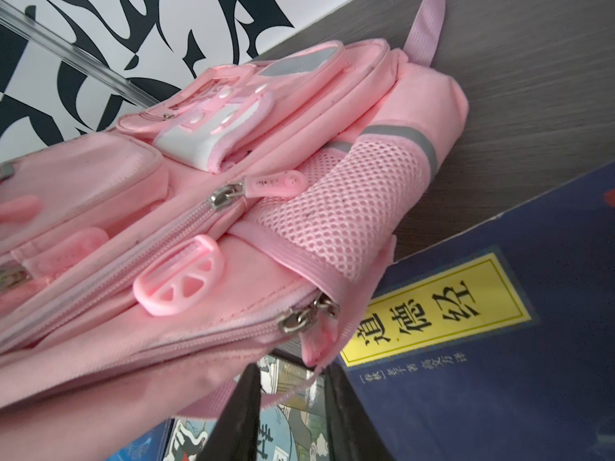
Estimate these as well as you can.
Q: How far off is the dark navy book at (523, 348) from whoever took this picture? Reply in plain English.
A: The distance between the lens and the dark navy book at (523, 348) is 14.1 centimeters.
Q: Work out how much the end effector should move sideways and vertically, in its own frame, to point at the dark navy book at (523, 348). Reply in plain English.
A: To center the dark navy book at (523, 348) on the tool axis, the gripper moves 11.0 centimeters to the right and 3.1 centimeters down.
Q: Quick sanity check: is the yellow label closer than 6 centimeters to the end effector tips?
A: no
